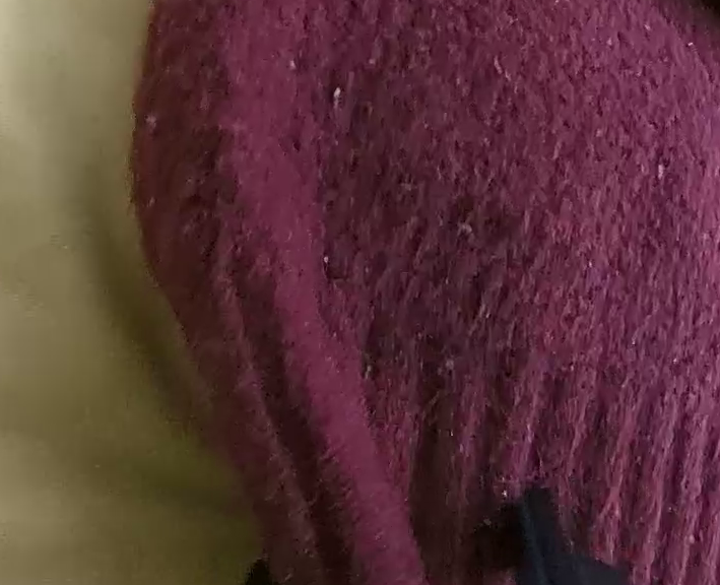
Pixel x=10, y=171 or the maroon sweater located at x=527, y=148, which one's closer? Tell me briefly. -> Going with pixel x=10, y=171.
need distance the maroon sweater located at x=527, y=148 to pixel x=10, y=171
Tell me briefly. -> Straight line: 10.3 centimetres.
Is pixel x=510, y=254 nearer to the camera than pixel x=352, y=511, or the other way round? Tell me briefly. -> Pixel x=352, y=511.
